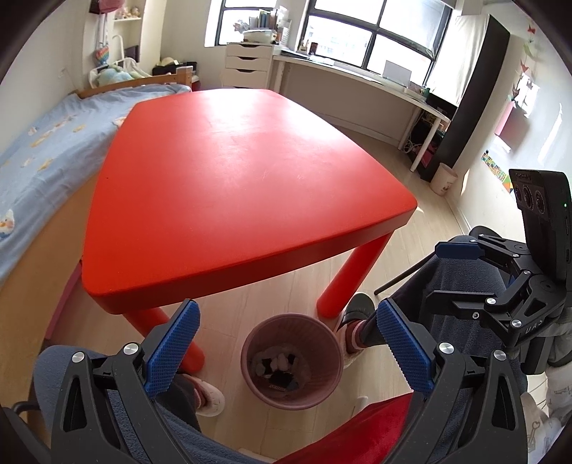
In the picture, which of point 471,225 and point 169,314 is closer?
point 169,314

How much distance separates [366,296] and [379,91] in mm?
1918

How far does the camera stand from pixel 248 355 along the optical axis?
16.93 inches

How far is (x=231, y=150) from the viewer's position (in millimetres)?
341

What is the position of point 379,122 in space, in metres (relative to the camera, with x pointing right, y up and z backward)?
(0.903, 1.183, -1.823)

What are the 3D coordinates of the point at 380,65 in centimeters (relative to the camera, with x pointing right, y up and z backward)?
(91.1, 175.4, -150.7)

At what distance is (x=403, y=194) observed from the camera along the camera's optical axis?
14.00 inches

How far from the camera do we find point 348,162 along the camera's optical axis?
384 millimetres

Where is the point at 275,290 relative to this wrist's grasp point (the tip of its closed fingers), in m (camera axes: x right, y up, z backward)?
(-0.042, -0.126, -0.588)

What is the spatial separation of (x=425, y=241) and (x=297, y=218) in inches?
43.50

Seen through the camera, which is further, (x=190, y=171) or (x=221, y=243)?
(x=190, y=171)

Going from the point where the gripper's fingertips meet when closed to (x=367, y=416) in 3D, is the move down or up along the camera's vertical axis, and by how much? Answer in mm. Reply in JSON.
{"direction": "down", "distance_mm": 269}

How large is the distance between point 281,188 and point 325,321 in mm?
518

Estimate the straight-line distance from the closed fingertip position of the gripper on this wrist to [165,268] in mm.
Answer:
128

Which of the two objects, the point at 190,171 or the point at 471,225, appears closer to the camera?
the point at 190,171

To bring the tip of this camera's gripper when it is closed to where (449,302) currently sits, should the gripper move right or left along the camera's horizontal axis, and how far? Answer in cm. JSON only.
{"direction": "right", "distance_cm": 10.9}

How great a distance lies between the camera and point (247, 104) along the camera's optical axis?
530mm

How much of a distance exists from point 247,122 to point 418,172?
5.857 feet

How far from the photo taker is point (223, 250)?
0.210 meters

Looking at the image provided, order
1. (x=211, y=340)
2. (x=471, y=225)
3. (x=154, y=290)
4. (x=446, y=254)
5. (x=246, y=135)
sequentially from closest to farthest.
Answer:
(x=154, y=290)
(x=446, y=254)
(x=246, y=135)
(x=211, y=340)
(x=471, y=225)

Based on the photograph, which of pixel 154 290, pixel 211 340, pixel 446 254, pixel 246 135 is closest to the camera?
pixel 154 290

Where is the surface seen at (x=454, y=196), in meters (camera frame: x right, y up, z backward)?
(1.354, 0.373, -1.389)

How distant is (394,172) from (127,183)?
1.729 meters

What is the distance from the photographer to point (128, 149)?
30.4cm

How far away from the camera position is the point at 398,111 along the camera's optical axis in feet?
5.508

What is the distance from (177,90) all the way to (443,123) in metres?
1.953

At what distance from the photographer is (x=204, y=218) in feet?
0.760
